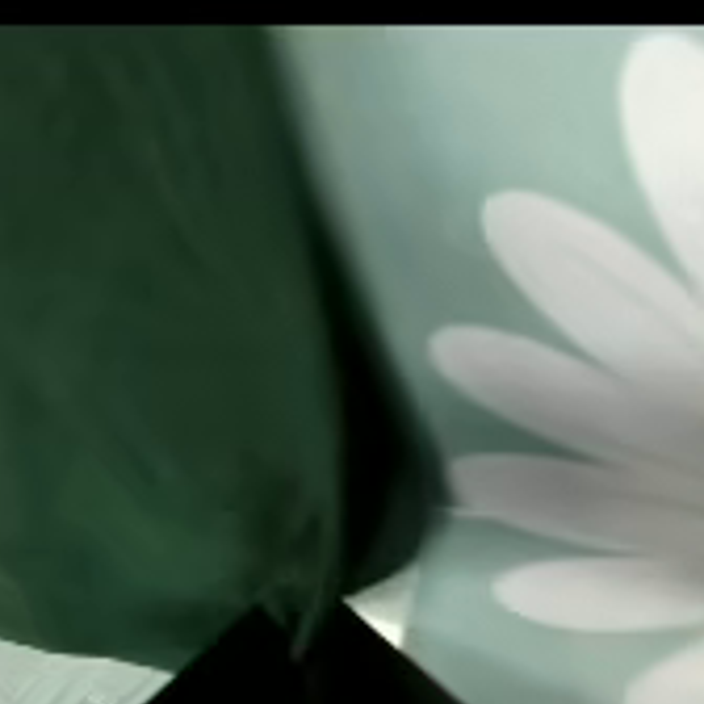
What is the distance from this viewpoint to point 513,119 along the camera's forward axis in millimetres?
118

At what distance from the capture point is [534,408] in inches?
5.60

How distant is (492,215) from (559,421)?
3.4cm

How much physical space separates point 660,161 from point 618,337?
0.025 m

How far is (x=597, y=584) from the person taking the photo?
0.158m

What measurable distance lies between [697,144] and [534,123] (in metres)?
0.018

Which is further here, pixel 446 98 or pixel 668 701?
pixel 668 701

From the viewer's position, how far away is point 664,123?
0.111m

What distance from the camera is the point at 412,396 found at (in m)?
0.152

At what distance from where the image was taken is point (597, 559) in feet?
0.508

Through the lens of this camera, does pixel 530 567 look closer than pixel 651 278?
No

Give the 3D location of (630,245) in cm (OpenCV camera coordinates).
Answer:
(3.4, -1.3, 12.2)

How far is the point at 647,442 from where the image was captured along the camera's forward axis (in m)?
0.138

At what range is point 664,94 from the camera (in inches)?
4.33

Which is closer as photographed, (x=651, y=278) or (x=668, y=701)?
(x=651, y=278)

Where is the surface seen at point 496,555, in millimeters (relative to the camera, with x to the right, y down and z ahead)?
(25, 35, 165)

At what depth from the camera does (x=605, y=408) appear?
0.450 ft

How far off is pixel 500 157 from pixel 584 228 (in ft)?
0.045

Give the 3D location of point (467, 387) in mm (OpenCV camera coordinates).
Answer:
(17, 5, 146)
